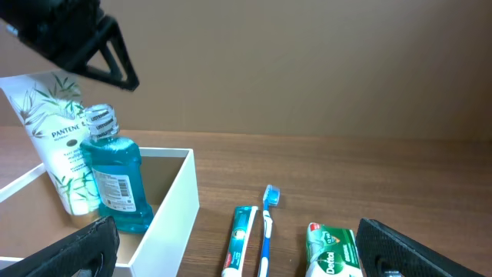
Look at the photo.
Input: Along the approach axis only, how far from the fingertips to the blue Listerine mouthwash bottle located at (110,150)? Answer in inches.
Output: 7.0
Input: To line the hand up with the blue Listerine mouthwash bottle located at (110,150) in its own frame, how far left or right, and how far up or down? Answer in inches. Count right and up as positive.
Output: [-6.0, -2.3]
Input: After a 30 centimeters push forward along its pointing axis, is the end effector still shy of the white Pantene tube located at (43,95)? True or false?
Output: False
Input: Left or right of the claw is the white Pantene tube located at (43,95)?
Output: left
